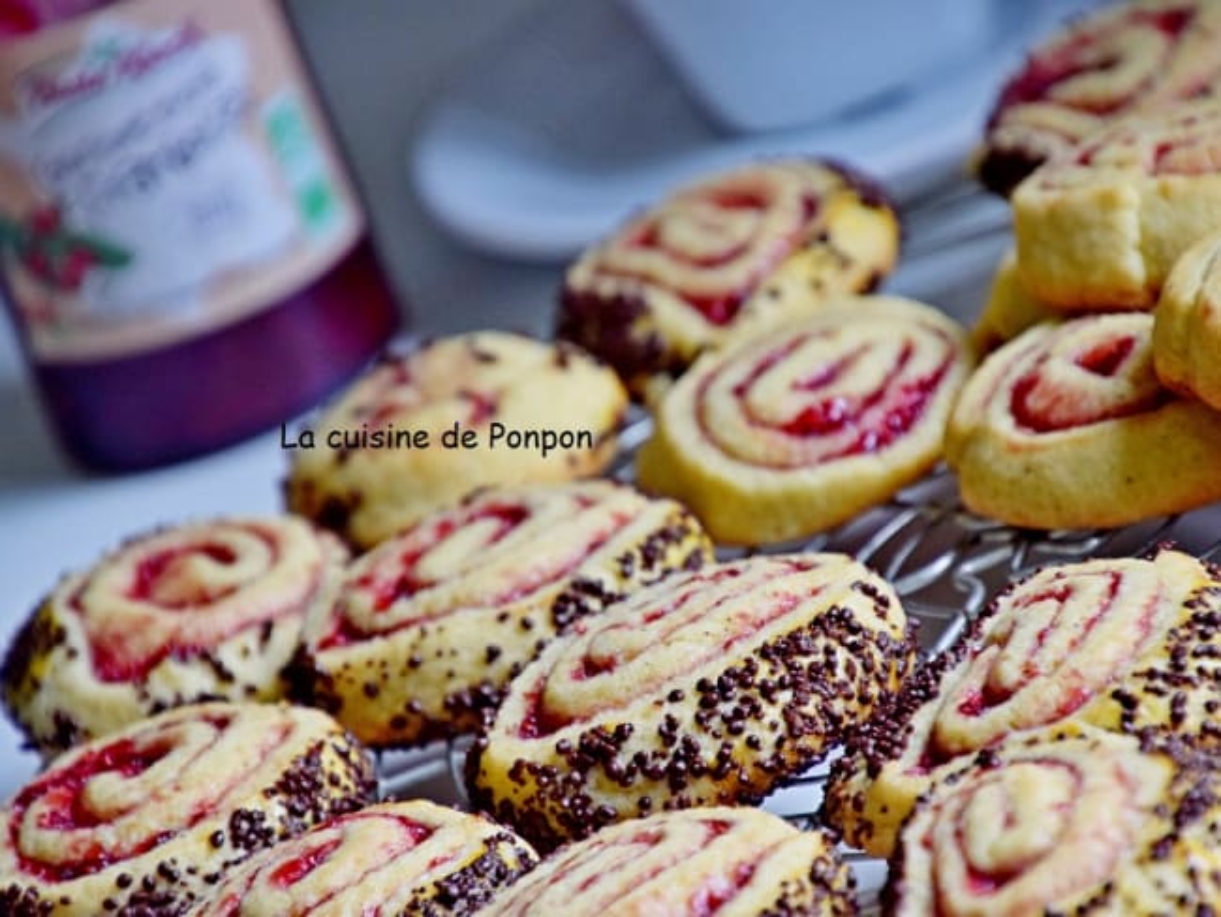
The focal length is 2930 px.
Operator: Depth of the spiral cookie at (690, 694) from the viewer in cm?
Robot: 33.1 cm
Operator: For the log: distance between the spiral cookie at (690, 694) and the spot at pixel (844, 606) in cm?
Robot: 2.1 cm
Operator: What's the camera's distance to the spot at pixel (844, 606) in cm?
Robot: 33.8 cm
